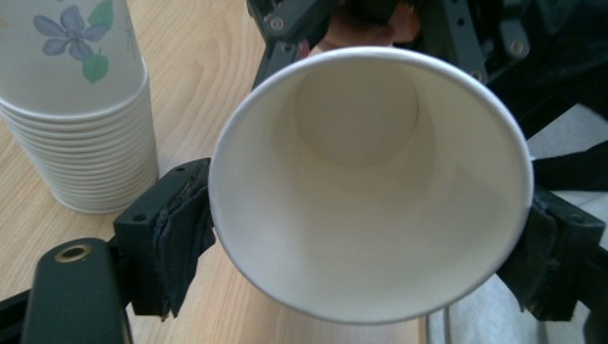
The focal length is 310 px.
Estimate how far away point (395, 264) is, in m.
0.094
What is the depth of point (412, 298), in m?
0.085
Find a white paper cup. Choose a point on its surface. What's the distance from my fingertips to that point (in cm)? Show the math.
Where the fingertips would meet: at (332, 189), depth ~ 11.2 cm
White paper cup: at (370, 177), depth ~ 13.0 cm
Forward = object depth - fingertip depth = 13.0 - 11.2 = 1.8 cm
Right of the fingertips ~ 1.8 cm
Down from the fingertips ~ -0.4 cm
Straight-line distance = sqrt(forward**2 + right**2 + down**2) = sqrt(1.8**2 + 1.8**2 + (-0.4)**2) = 2.6 cm
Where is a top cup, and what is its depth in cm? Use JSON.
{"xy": [72, 70], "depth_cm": 13.3}
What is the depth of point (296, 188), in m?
0.114
